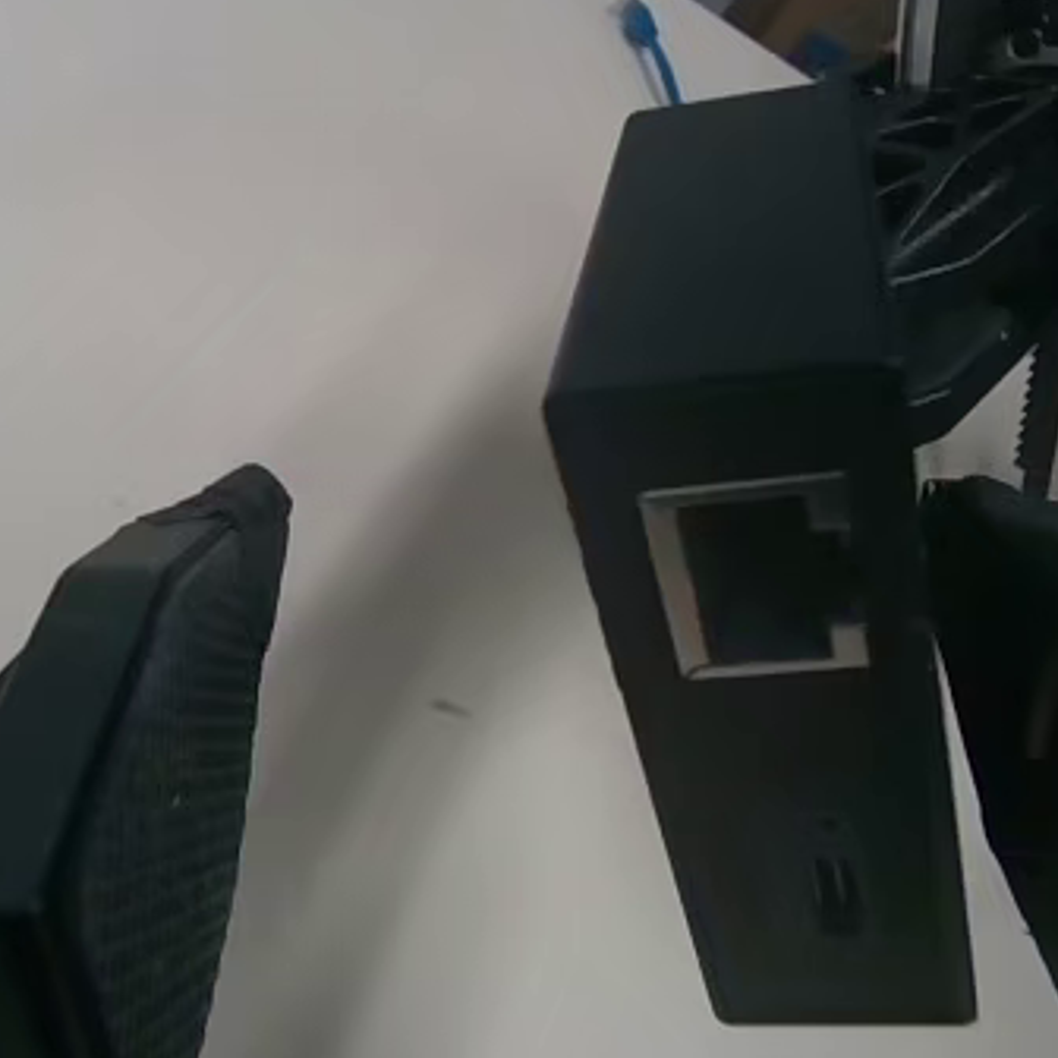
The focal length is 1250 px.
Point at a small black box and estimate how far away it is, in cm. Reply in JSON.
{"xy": [725, 398], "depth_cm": 7.6}
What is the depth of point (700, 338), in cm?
8.1
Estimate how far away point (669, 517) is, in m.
0.080
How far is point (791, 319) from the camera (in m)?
0.081
